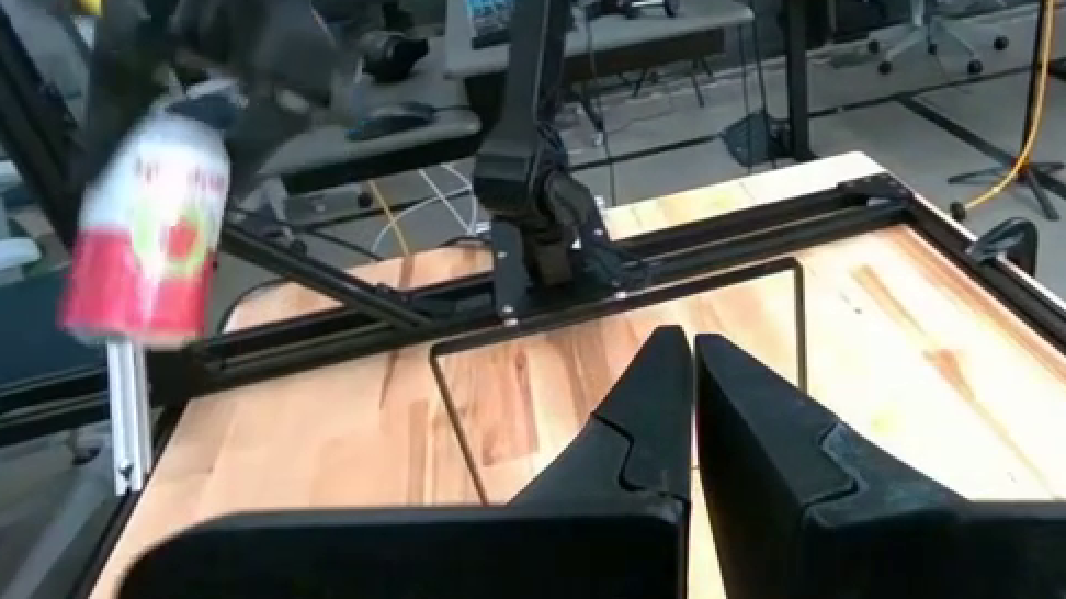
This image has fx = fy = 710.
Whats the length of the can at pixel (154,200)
Roughly 0.121 metres.

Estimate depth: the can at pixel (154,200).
The depth is 0.380 metres.

